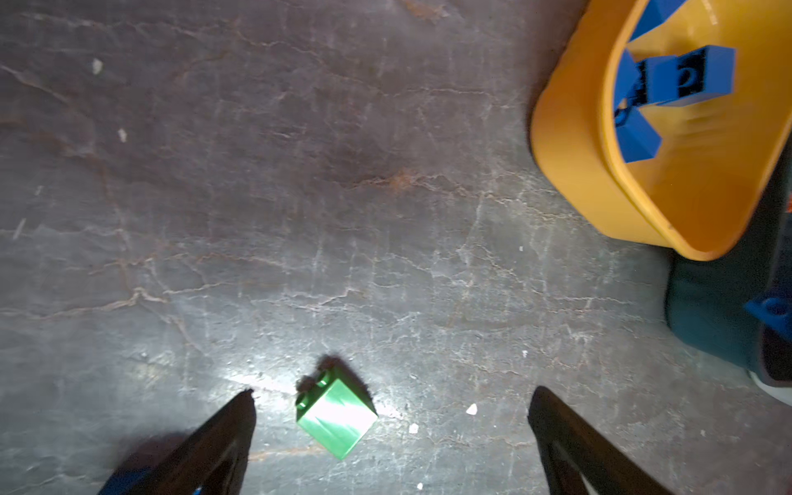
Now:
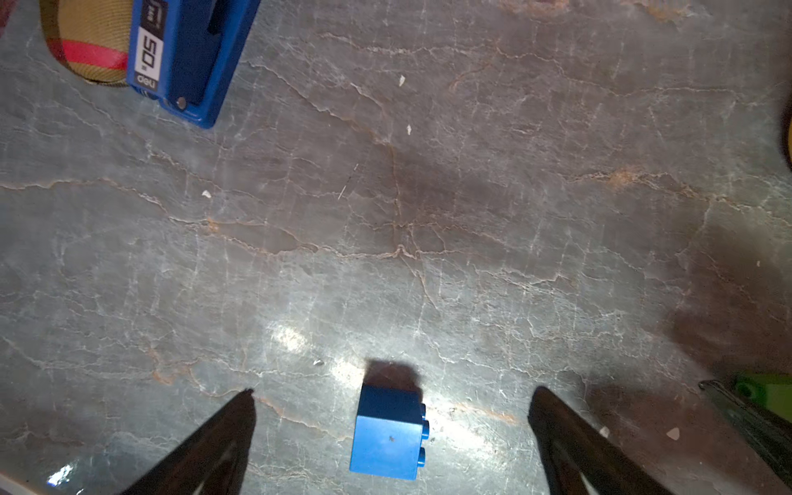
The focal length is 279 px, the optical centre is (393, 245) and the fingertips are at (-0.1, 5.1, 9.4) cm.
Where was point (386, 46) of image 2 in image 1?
[59, 13]
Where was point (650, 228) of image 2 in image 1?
[432, 229]
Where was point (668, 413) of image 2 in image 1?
[466, 393]
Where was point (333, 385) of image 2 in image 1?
[64, 490]
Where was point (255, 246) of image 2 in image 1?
out of view
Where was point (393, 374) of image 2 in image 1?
[158, 447]
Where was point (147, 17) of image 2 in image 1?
out of view
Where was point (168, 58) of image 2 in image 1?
out of view
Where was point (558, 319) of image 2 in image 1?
[354, 335]
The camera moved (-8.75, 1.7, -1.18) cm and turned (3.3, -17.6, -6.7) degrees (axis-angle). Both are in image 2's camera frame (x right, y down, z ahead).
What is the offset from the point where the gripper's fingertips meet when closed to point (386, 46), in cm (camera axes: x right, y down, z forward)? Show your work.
Match in image 1: (59, 13)
Lens distortion: small
With the camera's turn undone = (59, 13) rotated by (-3.3, 17.6, 6.7) degrees = (242, 64)
Parallax in x = 242 - 386 = -144 px
Pixels from centre = 242 - 393 = -151 px
Depth = (focal length * move right - pixels from centre * move ahead) / parallax = (279 * (-8.75) - (-151) * (-1.18)) / (-144) = (-2441.25 - 178.18) / (-144) = -2619.43 / (-144) = 18.2 cm
Right of the camera: about -0.4 cm
Down from the camera: about -12.2 cm
Offset = (right, down, depth) - fingertips = (-0.4, -12.2, 18.2) - (-0.1, 5.1, 9.4) = (-0.3, -17.3, 8.8) cm
Between the fingers? no
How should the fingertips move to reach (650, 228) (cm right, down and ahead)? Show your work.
Match in image 1: (432, 229)
Lens distortion: small
With the camera's turn undone = (432, 229) rotated by (-3.3, 17.6, 6.7) degrees = (527, 255)
Parallax in x = 527 - 650 = -123 px
Pixels from centre = 527 - 393 = 134 px
Depth = (focal length * move right - pixels from centre * move ahead) / parallax = (279 * (-8.75) - 134 * (-1.18)) / (-123) = (-2441.25 - (-158.12)) / (-123) = -2283.13 / (-123) = 18.6 cm
Right of the camera = (x - centre x) * depth / focal length = (650 - 393) * 18.6 / 279 = 17.1 cm
Down from the camera = (y - centre y) * depth / focal length = (228 - 245) * 18.6 / 279 = -1.1 cm
Offset = (right, down, depth) - fingertips = (17.1, -1.1, 18.6) - (-0.1, 5.1, 9.4) = (17.2, -6.2, 9.2) cm
Between the fingers? no
